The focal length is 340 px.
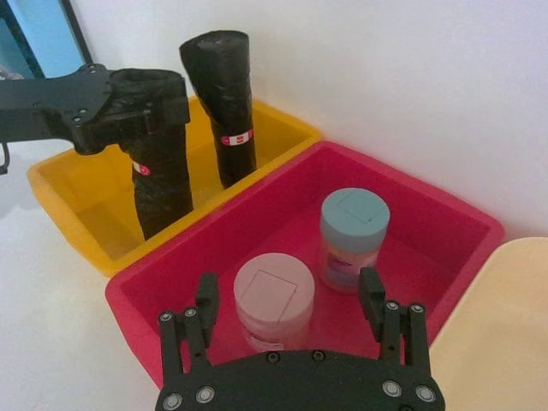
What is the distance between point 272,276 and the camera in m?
0.207

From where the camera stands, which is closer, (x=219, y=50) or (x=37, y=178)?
(x=219, y=50)

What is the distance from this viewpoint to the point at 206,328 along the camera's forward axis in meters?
0.146

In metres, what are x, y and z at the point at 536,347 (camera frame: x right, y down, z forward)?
(0.195, 0.104, 0.246)

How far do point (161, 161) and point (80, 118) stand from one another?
2.61 inches

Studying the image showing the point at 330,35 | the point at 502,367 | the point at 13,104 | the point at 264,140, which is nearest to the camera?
the point at 13,104

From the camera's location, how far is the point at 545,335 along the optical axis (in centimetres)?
25.1

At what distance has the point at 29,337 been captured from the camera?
0.911 feet

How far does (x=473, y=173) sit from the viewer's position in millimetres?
262

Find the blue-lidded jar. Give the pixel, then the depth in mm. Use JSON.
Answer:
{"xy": [353, 223], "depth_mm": 236}

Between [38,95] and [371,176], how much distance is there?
0.262m

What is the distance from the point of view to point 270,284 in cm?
20.3

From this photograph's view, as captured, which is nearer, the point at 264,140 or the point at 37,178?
the point at 37,178

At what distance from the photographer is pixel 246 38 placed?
0.267 m

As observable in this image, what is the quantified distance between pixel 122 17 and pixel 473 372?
25.30 inches

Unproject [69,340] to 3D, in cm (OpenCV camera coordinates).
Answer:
(-16.5, 11.0, 27.2)

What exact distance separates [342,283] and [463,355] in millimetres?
100

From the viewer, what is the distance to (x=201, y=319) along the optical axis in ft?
0.488
